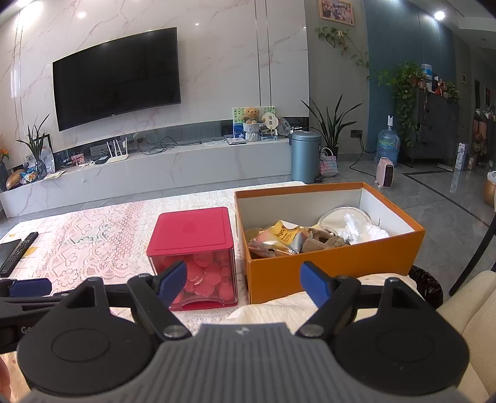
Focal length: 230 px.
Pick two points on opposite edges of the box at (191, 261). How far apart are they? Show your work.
Physical span ≈ 15.8 cm
Edges: (186, 210), (196, 309)
Apparent span = √((196 - 186)² + (309 - 210)²) = 100 px
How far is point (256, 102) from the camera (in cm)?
190.3
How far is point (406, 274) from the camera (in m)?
0.332
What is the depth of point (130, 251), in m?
0.470
